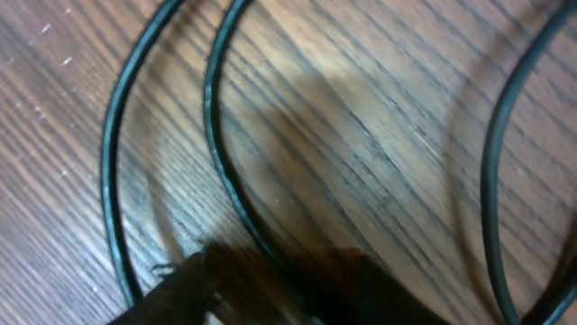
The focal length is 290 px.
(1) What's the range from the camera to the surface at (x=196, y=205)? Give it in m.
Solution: 0.099
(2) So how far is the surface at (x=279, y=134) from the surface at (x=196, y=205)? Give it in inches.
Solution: 1.4
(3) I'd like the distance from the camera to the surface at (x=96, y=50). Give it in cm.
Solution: 9.8
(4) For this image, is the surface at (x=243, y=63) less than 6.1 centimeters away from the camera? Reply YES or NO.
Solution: NO
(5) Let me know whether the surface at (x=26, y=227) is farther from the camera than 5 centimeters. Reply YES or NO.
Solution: YES
